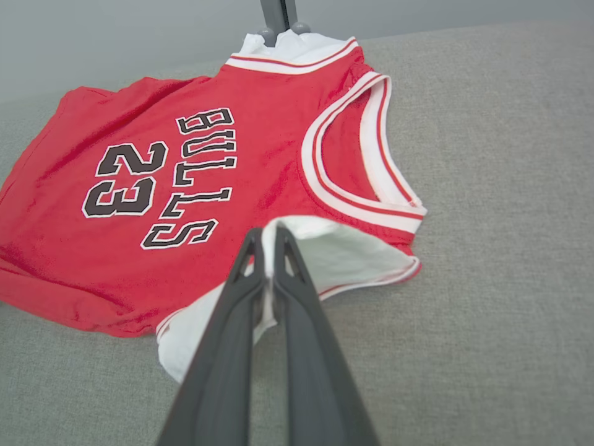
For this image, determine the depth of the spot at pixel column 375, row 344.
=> 0.195 m
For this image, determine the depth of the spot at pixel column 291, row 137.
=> 0.274 m
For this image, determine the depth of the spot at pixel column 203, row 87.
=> 0.331 m
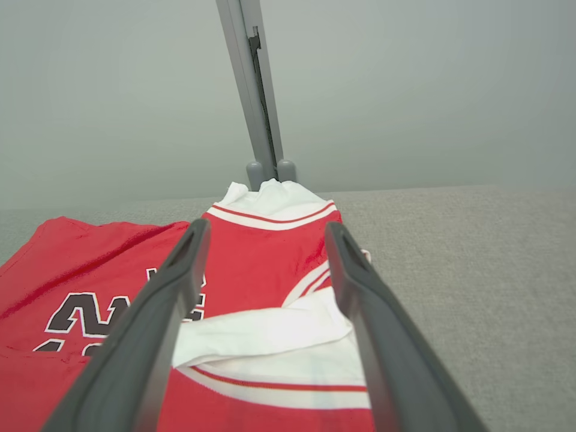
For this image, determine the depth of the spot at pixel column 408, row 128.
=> 0.560 m
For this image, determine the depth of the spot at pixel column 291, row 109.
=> 0.560 m
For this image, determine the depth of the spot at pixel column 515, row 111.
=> 0.515 m
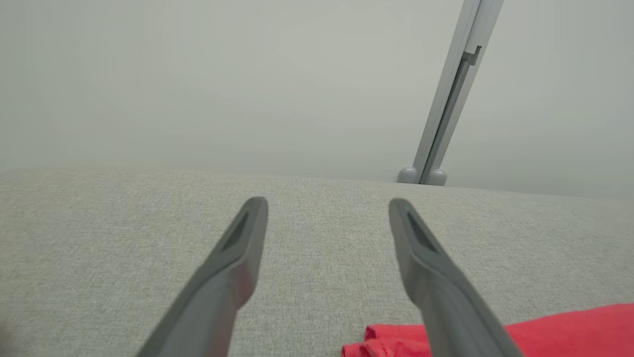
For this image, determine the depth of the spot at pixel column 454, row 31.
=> 0.565 m
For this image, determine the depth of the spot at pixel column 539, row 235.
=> 0.322 m
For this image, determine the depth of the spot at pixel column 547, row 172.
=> 0.716 m
